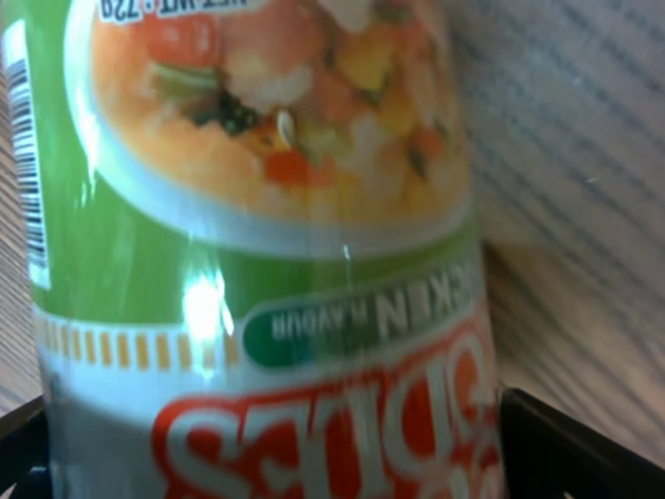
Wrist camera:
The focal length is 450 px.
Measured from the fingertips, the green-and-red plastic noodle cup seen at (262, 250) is 5.0 cm away.
